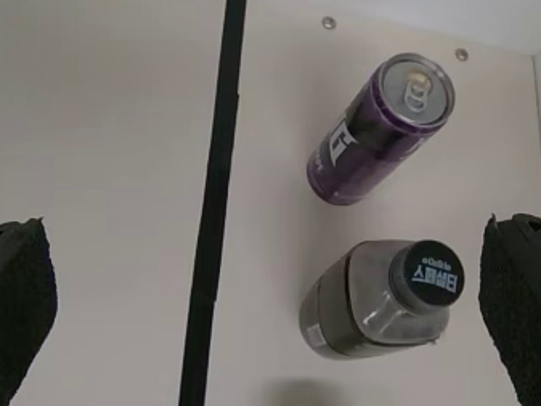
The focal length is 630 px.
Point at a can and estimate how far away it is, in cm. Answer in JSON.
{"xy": [405, 100], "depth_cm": 40.3}
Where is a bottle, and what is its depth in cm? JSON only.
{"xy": [381, 300], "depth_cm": 36.5}
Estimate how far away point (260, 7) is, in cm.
57.7
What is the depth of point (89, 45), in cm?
51.3
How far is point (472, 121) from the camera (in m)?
0.606
